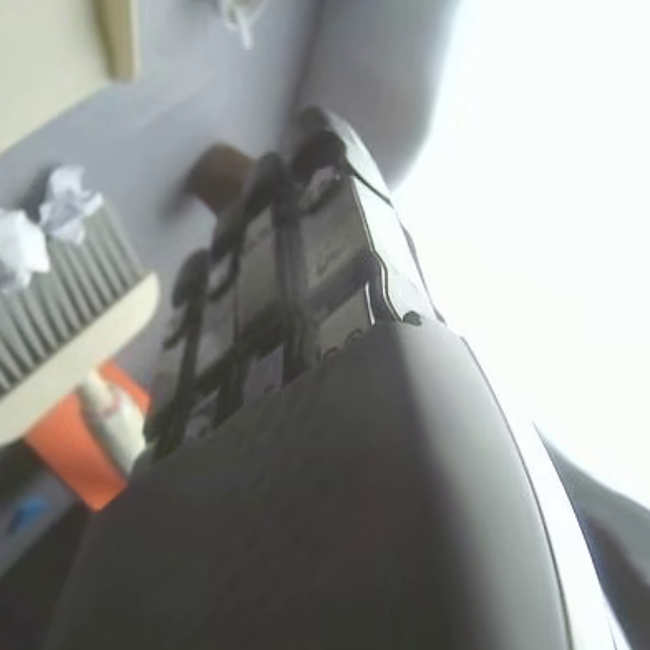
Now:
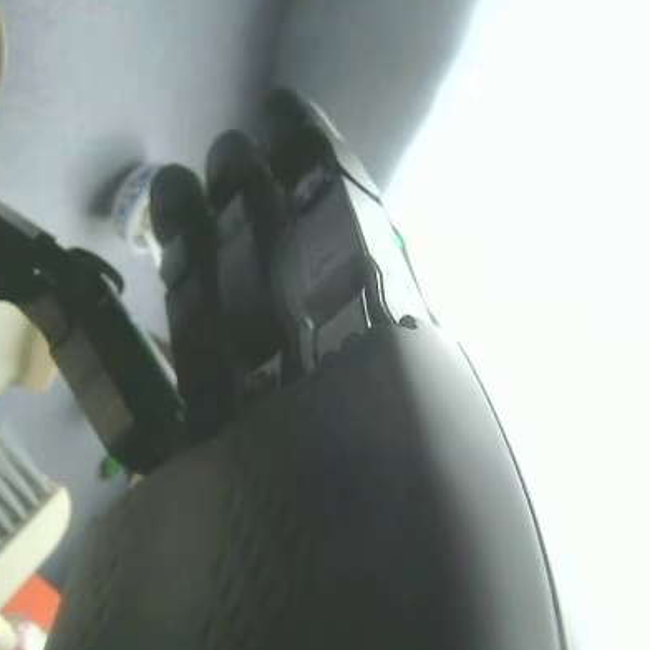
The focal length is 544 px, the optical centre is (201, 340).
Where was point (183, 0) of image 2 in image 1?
out of view
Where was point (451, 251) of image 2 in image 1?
[537, 61]
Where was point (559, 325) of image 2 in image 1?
[640, 142]
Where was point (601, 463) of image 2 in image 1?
out of view
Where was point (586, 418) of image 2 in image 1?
out of view
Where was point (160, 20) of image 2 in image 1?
out of view
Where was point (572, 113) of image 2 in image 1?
out of view
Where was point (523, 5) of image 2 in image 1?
out of view
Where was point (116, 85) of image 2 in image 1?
out of view
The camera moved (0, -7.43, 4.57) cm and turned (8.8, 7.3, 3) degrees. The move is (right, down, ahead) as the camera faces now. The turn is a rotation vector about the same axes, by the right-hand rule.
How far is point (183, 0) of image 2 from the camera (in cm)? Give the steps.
Same point in image 1: out of view, so can't triangulate
Estimated depth ≈ 21.0 cm
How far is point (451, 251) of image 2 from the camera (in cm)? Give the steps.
Same point in image 1: (537, 61)
Lens distortion: small
Corrected for the turn = (537, 61) rotated by (-8.8, -7.3, -3) degrees = (420, 160)
Parallax in y = 160 - 251 = -91 px
Pixels from centre = 160 - 340 = -180 px
Depth = (focal length * move down - pixels from centre * move ahead) / parallax = (544 * (-7.43) - (-180) * 4.57) / (-91) = (-4041.92 - (-822.6)) / (-91) = -3219.32 / (-91) = 35.4 cm
